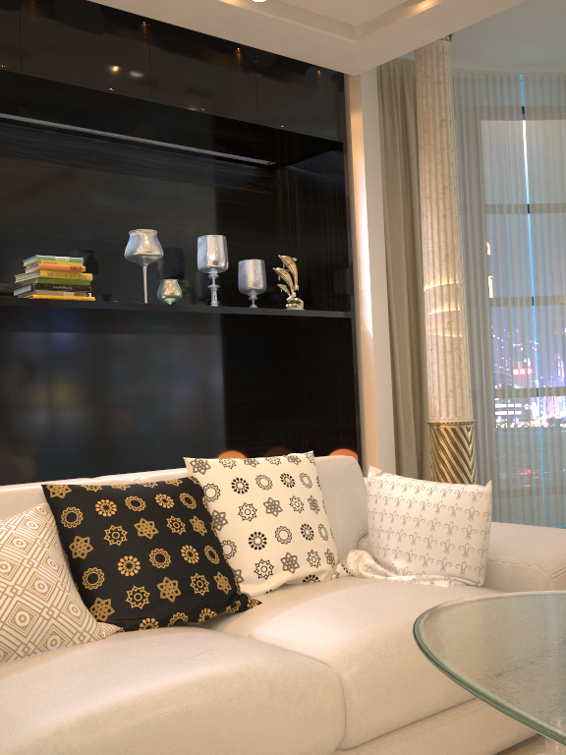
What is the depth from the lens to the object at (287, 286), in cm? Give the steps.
Edges: (283, 254), (292, 309)
True size across the view ≈ 28.9 cm
Size in pixels = √((292 − 283)² + (309 − 254)²) = 56 px
Focal length ≈ 870 px
Depth = focal length × true size / size in pixels = 870 × 28.9 / 56 = 449.0 cm
